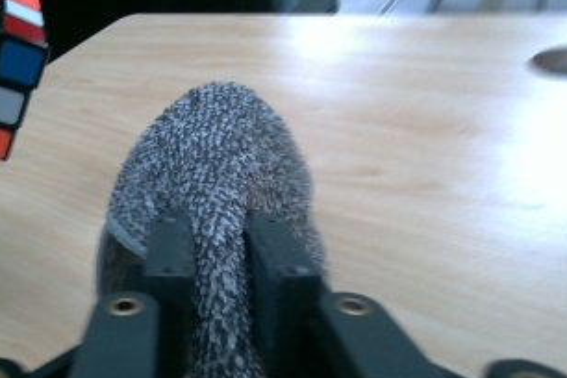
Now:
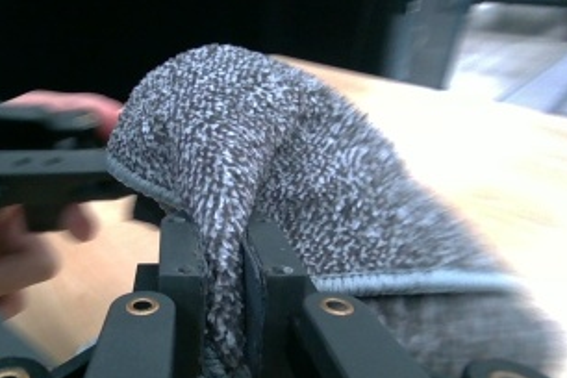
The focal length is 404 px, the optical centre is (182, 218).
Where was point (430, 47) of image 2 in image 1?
out of view
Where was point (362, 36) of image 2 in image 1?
out of view
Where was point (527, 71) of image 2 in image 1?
out of view
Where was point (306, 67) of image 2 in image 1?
[166, 18]
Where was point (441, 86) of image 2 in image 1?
[333, 3]
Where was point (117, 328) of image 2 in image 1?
on the gripper
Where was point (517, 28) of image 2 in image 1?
out of view
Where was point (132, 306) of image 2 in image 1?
on the gripper
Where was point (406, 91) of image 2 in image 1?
[255, 21]
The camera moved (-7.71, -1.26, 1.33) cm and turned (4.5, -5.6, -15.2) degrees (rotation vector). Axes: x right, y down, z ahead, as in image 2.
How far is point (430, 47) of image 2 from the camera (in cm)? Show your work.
In image 1: out of view, so can't triangulate
Depth by eye ≈ 159.0 cm
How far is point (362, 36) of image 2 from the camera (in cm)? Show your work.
In image 1: out of view, so can't triangulate
Depth by eye ≈ 127.6 cm
